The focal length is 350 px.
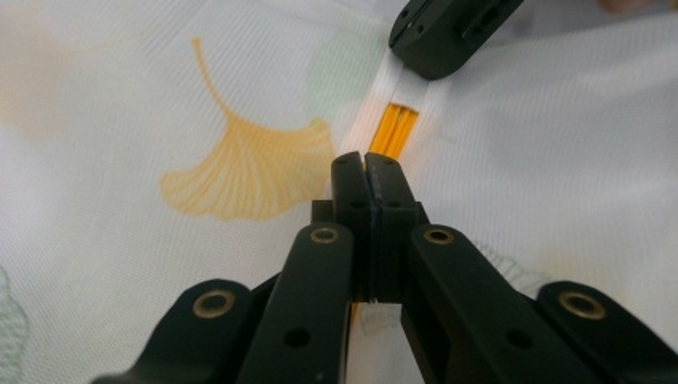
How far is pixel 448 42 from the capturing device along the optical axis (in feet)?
0.374

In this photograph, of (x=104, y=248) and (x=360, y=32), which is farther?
(x=360, y=32)

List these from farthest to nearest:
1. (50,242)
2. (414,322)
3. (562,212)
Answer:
(562,212), (50,242), (414,322)

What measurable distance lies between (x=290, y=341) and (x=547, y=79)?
0.132 m

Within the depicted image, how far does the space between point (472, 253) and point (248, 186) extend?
7.1 cm

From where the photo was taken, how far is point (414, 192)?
11.5cm

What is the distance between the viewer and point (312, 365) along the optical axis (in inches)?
1.67

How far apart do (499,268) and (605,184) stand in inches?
2.12

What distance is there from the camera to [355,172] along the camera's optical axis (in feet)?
0.299

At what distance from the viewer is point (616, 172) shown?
12.4 cm

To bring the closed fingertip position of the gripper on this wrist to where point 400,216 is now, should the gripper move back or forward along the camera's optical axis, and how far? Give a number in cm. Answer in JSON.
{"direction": "back", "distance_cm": 3.3}

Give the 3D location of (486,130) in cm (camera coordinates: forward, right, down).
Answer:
(12.6, 5.4, -2.3)

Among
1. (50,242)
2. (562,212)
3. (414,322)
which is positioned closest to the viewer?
(414,322)

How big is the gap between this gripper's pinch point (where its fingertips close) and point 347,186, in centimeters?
2.4

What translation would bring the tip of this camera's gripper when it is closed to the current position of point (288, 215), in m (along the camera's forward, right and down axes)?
(0.001, -0.020, 0.012)

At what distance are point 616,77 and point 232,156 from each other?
0.139 metres

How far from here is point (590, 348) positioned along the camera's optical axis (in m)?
0.047

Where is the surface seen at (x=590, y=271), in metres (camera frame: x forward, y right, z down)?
(0.117, 0.085, 0.027)

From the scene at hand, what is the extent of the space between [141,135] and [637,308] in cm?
17.0

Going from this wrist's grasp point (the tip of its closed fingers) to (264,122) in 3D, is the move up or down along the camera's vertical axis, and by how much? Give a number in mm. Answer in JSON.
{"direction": "up", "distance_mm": 19}

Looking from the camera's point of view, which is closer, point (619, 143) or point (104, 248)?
point (104, 248)

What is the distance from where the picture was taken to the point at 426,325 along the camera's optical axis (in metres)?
0.067

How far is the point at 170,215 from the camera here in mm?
105

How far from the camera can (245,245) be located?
10.5 centimetres

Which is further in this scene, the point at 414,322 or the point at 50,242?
the point at 50,242

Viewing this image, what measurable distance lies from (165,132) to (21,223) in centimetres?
4.8

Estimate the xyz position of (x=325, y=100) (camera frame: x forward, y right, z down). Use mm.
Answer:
(122, -5, -32)
